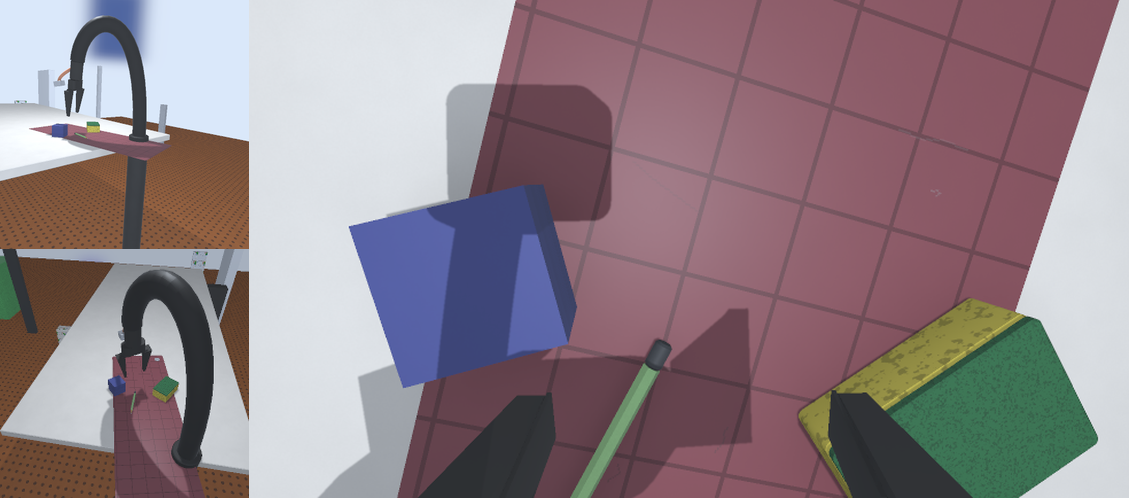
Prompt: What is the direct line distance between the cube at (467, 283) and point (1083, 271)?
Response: Roughly 0.263 m.

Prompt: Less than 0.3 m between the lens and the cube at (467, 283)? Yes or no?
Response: Yes.

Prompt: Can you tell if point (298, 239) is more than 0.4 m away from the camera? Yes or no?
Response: No.

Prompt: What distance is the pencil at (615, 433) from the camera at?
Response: Looks like 0.218 m.

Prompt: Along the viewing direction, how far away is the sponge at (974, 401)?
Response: The sponge at (974, 401) sits about 0.204 m away.

